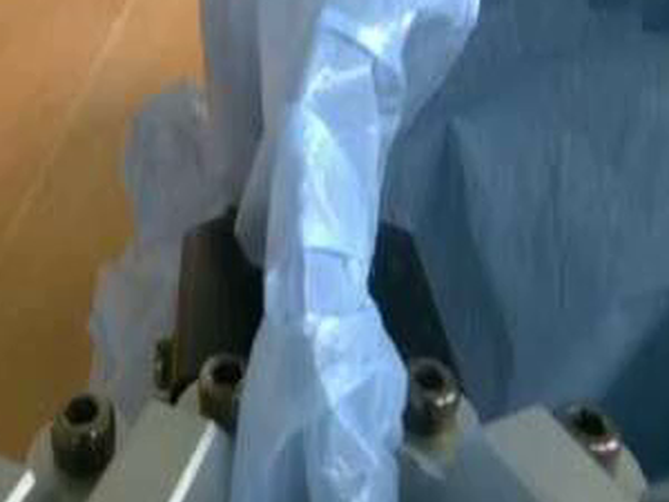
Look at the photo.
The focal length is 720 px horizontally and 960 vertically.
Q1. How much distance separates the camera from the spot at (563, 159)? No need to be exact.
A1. ~24 cm

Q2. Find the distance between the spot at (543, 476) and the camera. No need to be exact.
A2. ~8 cm

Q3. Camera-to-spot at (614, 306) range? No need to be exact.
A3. ~24 cm

